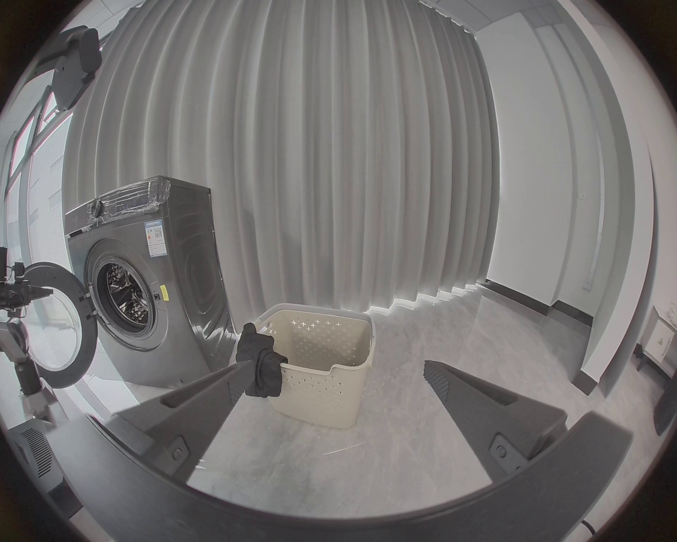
- Can you measure the cream laundry basket at (x=339, y=395) to the spot at (x=370, y=384)? Report lengths in cm. Leave out the unit.
= 32
- Which is more close to camera, the spot at (x=316, y=216) or the cream laundry basket at (x=339, y=395)?
= cream laundry basket at (x=339, y=395)
- Distance, the black garment at (x=260, y=359) to the spot at (x=466, y=158)? Report lengths in cm. Leave out the unit.
= 172
- camera to the black garment at (x=260, y=359) distance pls
Report lengths in cm. Leave out the unit.
= 42
- Determine whether the spot at (x=250, y=134) or the grey washing machine at (x=184, y=282) is closer to the camera.
= grey washing machine at (x=184, y=282)
